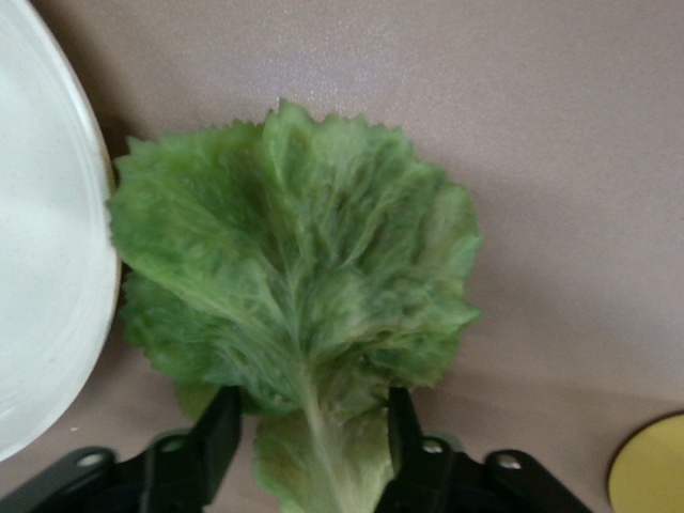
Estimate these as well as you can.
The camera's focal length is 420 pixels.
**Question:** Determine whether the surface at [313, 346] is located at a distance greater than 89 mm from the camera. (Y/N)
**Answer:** Y

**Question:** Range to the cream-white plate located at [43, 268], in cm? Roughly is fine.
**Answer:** roughly 14 cm

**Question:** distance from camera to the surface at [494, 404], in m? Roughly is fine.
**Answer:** roughly 0.16 m

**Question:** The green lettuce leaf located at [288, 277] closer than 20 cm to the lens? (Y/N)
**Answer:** Y

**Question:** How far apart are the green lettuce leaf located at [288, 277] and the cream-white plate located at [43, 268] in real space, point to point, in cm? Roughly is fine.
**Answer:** roughly 9 cm

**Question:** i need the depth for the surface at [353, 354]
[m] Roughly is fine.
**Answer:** roughly 0.13 m

